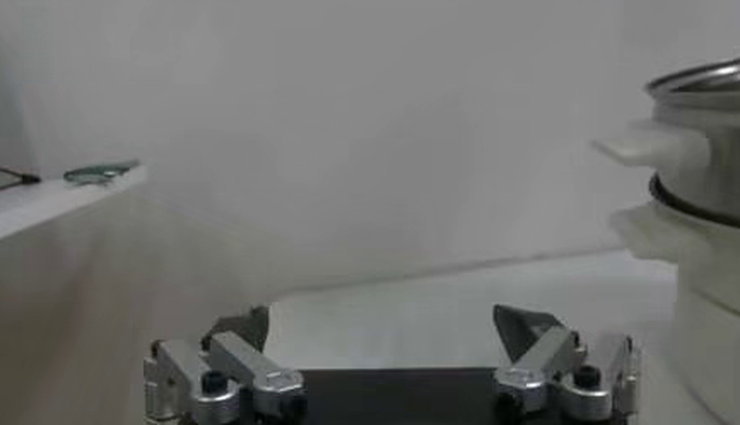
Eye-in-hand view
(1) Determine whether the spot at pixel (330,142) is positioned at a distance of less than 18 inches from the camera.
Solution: No.
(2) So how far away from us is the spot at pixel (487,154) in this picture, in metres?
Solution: The spot at pixel (487,154) sits about 0.690 metres away.
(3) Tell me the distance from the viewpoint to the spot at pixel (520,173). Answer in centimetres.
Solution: Roughly 69.2 centimetres from the viewpoint.
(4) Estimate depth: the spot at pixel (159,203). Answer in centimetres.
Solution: That's 75.1 centimetres.
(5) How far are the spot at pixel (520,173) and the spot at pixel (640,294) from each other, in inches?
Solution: Best guess: 7.7 inches.
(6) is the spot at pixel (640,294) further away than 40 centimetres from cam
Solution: Yes.
